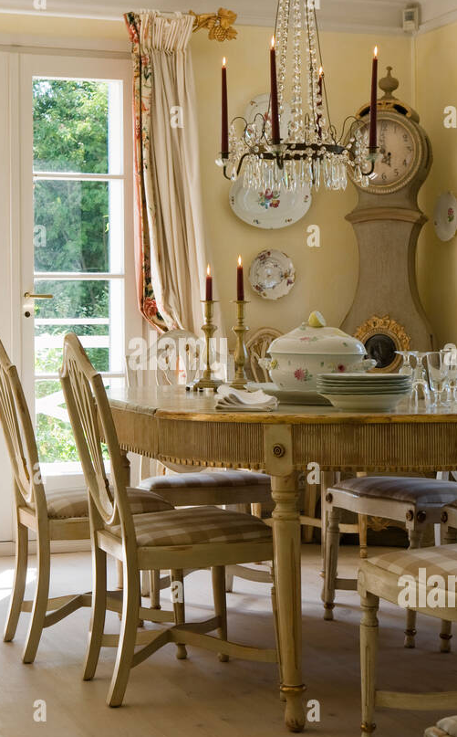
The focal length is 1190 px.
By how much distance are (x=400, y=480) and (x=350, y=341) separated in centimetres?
63

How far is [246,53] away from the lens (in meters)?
5.96

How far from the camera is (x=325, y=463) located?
2.91m

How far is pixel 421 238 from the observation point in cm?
624

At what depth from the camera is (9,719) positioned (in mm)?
3042

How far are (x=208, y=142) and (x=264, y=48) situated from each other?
0.57m

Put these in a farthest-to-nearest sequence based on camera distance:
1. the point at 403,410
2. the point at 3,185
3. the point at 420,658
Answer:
the point at 3,185 → the point at 420,658 → the point at 403,410

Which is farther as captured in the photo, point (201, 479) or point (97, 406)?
point (201, 479)

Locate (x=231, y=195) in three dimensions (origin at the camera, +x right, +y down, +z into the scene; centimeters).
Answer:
(1, -85, 591)

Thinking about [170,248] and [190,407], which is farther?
[170,248]

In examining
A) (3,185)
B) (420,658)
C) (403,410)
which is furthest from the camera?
(3,185)

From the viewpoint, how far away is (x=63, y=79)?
5.66m

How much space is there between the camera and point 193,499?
3.94 metres

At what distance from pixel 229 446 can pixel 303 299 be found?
3208mm

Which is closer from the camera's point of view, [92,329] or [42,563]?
[42,563]

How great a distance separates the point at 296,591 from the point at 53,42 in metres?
3.49

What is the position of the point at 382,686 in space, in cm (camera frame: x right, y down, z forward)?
(44, 90, 336)

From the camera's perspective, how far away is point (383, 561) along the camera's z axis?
2.80 m

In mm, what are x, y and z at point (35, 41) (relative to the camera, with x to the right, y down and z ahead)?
(-908, -1533, 5580)

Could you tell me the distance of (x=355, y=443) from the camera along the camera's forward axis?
2.90 metres

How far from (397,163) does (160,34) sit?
4.25 ft

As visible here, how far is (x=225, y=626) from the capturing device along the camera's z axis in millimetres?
3617

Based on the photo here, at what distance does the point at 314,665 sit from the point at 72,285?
8.71 ft
